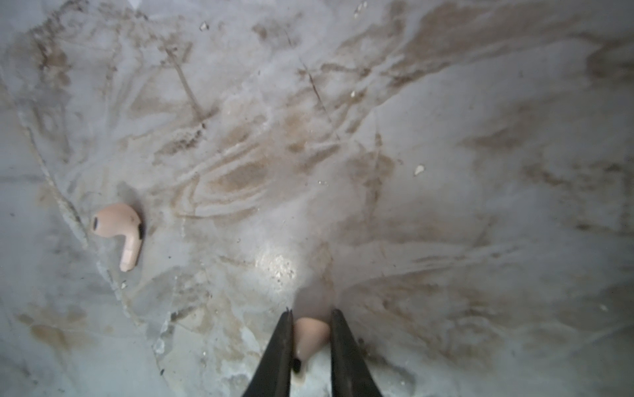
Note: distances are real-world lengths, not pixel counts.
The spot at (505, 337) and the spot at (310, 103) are 4.4 in apart.
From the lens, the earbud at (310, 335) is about 3.5 in away.
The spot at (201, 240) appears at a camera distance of 4.2 in.
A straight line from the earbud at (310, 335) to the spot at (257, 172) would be 2.6 in long.
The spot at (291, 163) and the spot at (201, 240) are 2.2 in apart.
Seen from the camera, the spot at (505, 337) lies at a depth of 3.3 in.
